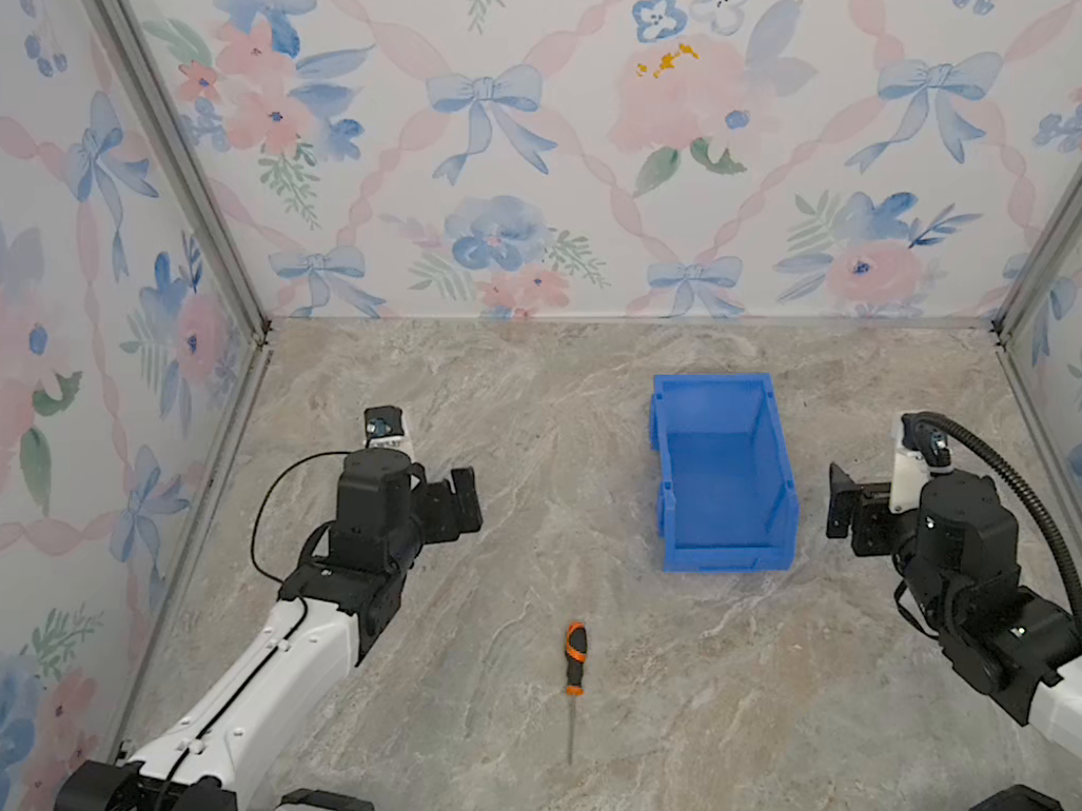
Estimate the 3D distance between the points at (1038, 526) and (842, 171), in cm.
66.6
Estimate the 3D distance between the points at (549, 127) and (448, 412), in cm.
41.1
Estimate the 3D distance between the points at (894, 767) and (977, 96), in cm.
79.3
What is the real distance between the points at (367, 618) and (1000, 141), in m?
0.959
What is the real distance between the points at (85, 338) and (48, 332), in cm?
7.6
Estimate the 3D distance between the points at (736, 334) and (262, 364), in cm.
72.5
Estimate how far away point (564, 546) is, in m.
0.985
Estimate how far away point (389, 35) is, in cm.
92.1
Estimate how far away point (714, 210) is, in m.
1.102
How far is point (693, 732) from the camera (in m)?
0.847
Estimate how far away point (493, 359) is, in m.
1.179
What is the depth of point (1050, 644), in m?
0.566
